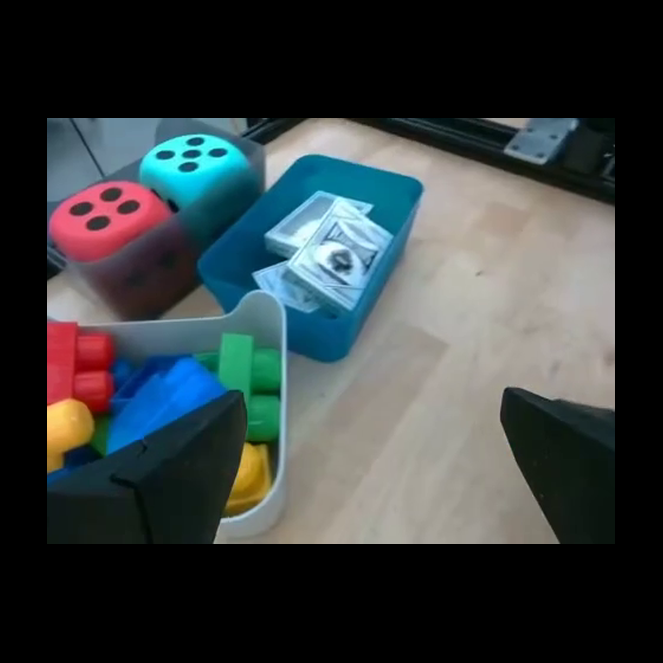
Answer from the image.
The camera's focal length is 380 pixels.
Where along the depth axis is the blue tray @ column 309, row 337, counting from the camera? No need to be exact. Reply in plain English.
Its depth is about 28 centimeters.
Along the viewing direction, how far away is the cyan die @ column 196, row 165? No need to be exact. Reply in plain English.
Estimated at 33 centimeters.
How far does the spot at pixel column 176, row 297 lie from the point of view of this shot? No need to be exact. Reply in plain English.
It's 34 centimeters away.
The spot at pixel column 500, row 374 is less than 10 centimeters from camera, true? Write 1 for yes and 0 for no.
0
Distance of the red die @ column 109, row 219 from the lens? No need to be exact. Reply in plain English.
Around 29 centimeters.
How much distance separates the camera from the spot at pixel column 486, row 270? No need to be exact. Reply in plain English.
Estimated at 37 centimeters.
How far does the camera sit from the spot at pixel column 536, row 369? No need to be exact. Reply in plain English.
30 centimeters from the camera.
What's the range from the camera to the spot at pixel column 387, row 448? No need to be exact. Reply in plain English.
Roughly 27 centimeters from the viewpoint.
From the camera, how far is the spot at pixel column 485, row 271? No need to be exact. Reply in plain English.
Its depth is about 37 centimeters.
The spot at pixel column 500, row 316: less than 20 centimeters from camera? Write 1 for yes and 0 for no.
0
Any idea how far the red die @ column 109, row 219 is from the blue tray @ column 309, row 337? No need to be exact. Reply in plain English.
Just about 17 centimeters.
